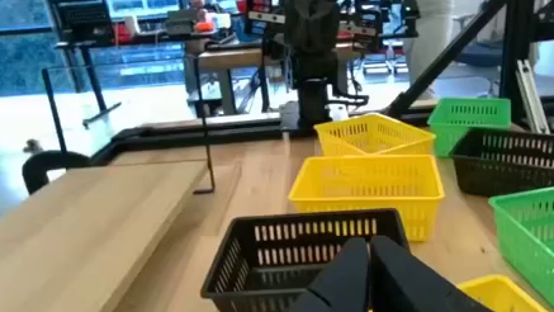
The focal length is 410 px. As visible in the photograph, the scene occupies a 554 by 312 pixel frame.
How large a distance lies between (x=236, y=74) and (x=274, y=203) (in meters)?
1.866

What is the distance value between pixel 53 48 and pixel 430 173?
4.851m

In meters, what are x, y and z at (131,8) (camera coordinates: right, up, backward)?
(-1.473, 1.507, -4.537)

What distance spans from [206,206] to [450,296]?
1.641 feet

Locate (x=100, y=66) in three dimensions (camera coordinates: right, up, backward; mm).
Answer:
(-1843, 936, -4682)

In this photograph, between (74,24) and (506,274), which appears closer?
(506,274)

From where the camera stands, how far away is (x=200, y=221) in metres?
0.510

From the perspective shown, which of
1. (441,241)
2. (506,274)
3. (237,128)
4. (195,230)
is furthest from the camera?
(237,128)

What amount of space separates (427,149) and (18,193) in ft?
10.265

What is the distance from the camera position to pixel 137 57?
15.376 feet

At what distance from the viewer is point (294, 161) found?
2.145 feet

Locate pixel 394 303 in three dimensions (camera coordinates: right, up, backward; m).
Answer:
(0.022, -0.028, -0.074)

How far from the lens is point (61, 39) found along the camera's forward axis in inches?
174.57

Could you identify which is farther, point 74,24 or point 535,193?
point 74,24

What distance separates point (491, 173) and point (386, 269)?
1.477 feet

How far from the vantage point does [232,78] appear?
2241 millimetres

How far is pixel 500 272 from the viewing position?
34.4 centimetres

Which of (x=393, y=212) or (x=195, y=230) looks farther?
(x=195, y=230)

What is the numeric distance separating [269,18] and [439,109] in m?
0.316

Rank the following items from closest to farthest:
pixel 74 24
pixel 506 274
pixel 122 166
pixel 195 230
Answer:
pixel 506 274, pixel 195 230, pixel 122 166, pixel 74 24

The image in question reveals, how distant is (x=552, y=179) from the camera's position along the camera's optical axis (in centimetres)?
43.4

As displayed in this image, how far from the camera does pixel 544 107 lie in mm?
717

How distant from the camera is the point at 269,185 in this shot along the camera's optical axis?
57.9cm
